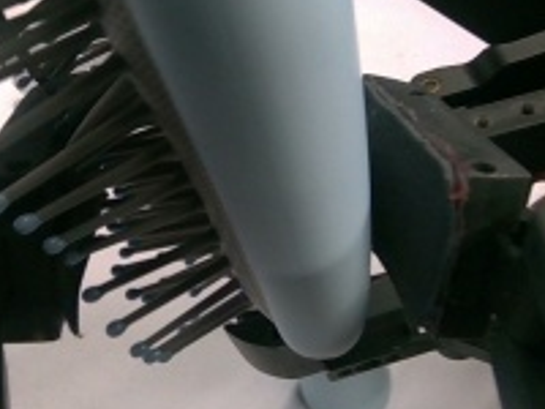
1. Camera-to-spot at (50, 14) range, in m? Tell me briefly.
I'd estimate 0.07m.
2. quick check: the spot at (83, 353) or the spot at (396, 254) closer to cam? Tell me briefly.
The spot at (396, 254) is closer to the camera.
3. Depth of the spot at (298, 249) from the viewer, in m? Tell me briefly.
The spot at (298, 249) sits about 0.08m away.
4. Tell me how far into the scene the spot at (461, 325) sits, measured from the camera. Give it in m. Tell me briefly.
0.09m.
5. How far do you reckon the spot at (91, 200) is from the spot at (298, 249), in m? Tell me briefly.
~0.03m
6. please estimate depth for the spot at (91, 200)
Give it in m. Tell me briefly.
Depth: 0.08m.
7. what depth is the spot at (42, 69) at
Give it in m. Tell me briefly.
It's roughly 0.07m from the lens.
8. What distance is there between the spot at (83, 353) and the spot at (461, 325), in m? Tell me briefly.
Approximately 0.13m.
